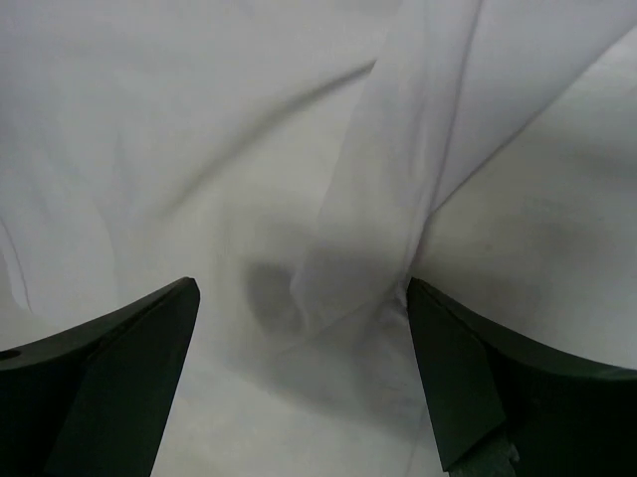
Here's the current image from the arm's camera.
How much farther into the scene does the point at (112, 26) lie than the point at (486, 55) in centimetres? Number only.
Answer:
4.9
